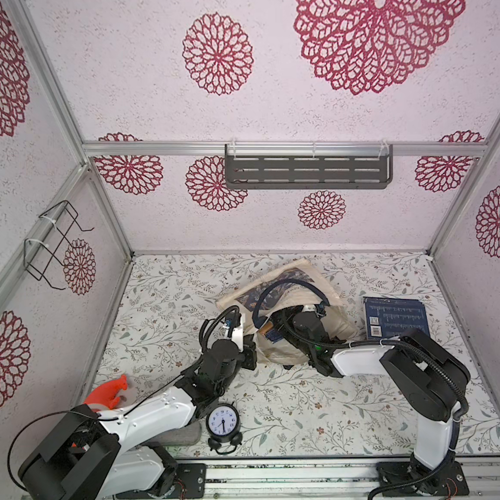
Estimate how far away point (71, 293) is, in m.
0.93
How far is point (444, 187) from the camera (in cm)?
107.1
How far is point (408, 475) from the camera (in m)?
0.75
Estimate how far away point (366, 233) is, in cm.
122.3
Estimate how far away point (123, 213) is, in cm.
114.0
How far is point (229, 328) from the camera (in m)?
0.71
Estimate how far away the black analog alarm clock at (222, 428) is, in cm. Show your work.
Real size ≈ 8.3 cm
Edges: (206, 430), (239, 427)
Size in the image = √((239 − 206)² + (430 − 427)²) = 33 px
Focal length ≈ 320 px
Distance = focal length × real size / size in the image = 320 × 8.3 / 33 = 80.5 cm
